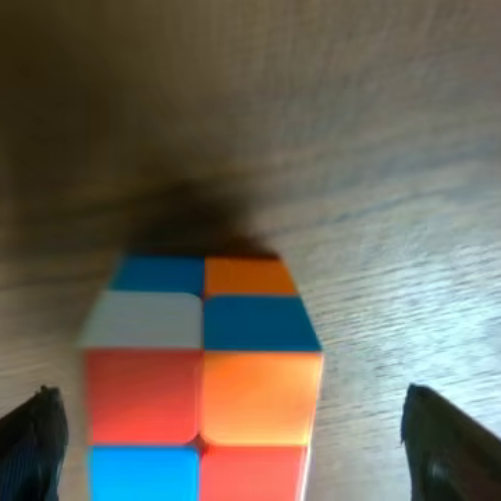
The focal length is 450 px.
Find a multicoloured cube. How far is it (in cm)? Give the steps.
Position in the image: (201, 345)
Edge pixels: (85, 378), (319, 378)
Apparent size = 319 - 85 = 234 px
True size ≈ 4.7 cm
Depth = focal length × true size / apparent size = 450 × 4.7 / 234 = 9.0 cm
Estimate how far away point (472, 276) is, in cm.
14.1
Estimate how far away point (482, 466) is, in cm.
6.6
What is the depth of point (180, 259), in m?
0.135
